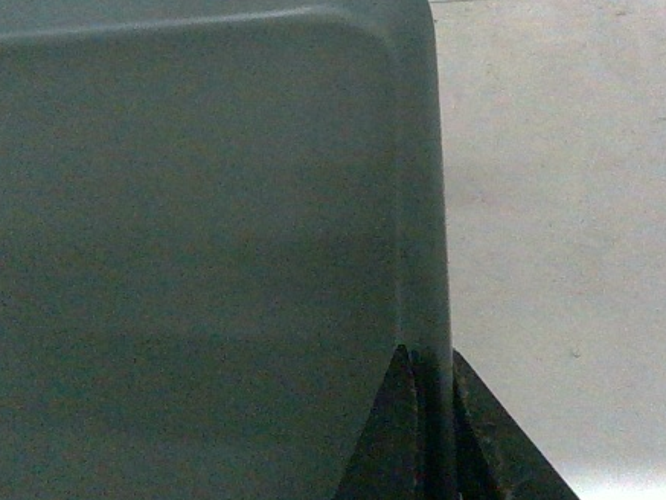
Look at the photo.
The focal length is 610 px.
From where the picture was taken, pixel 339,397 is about 10 cm away.
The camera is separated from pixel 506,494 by 7 cm.
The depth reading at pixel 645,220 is 21 cm.
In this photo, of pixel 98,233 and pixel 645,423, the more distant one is pixel 645,423.
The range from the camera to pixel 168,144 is 14 cm.
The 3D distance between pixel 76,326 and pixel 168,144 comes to 5 cm.
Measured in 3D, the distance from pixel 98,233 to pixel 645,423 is 16 cm.
